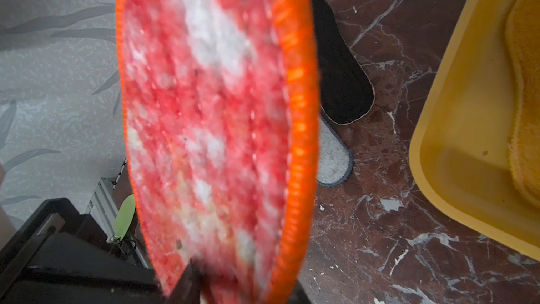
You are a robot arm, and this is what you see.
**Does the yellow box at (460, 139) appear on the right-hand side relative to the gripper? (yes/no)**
Yes.

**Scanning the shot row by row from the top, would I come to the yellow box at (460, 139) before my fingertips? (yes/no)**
Yes.

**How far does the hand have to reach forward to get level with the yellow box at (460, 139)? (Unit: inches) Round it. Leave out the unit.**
6

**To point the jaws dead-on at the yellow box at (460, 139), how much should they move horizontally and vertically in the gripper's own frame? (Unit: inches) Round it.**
9 to the right; 1 down

